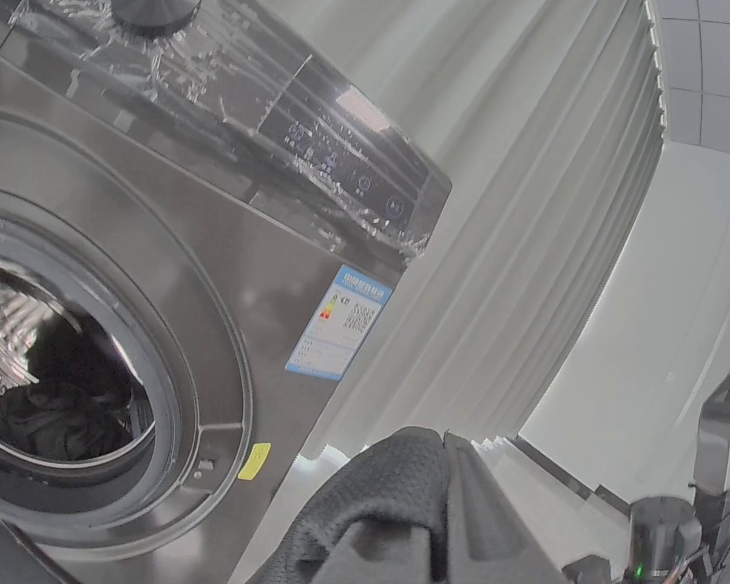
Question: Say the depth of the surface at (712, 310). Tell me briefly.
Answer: The surface at (712, 310) sits about 132 centimetres away.

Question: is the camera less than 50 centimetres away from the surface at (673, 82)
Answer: nope

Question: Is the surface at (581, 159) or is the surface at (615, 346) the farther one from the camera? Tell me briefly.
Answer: The farther one is the surface at (615, 346).

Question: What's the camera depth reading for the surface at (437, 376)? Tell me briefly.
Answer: Roughly 117 centimetres.

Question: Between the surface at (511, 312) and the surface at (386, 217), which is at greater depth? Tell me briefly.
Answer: Looks like the surface at (511, 312).

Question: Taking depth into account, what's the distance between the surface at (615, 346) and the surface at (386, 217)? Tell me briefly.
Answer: Best guess: 234 centimetres.

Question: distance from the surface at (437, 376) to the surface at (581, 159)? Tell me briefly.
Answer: Straight line: 113 centimetres.

